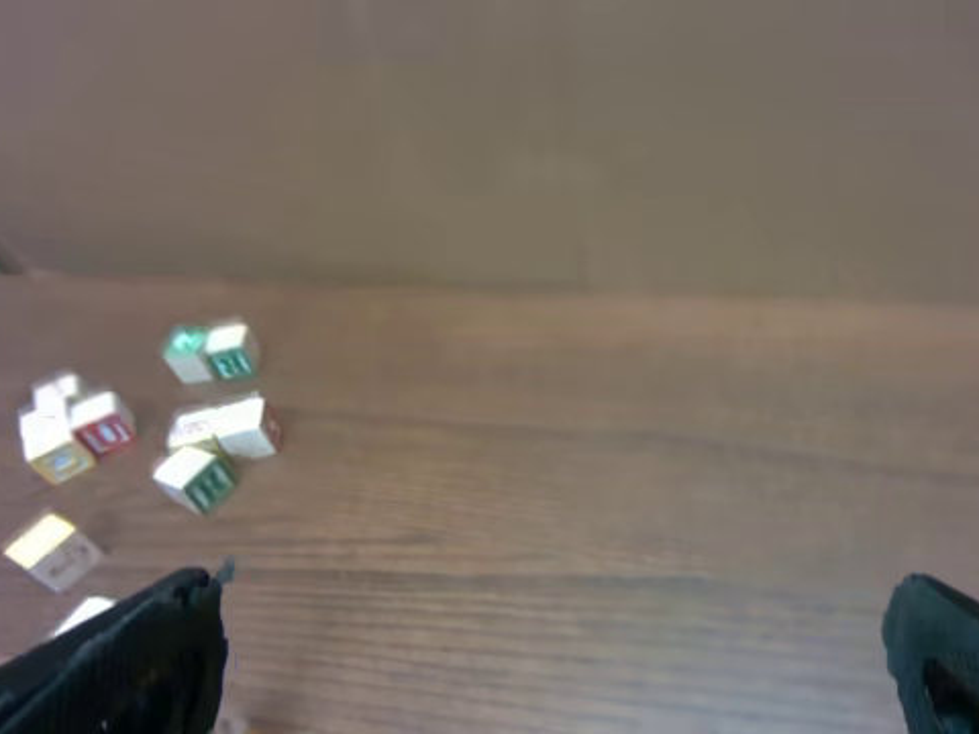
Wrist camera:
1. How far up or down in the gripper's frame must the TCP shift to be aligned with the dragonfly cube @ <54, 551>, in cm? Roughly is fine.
Down by 19 cm.
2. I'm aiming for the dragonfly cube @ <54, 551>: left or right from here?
Left.
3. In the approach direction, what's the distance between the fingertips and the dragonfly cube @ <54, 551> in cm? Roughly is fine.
About 23 cm.
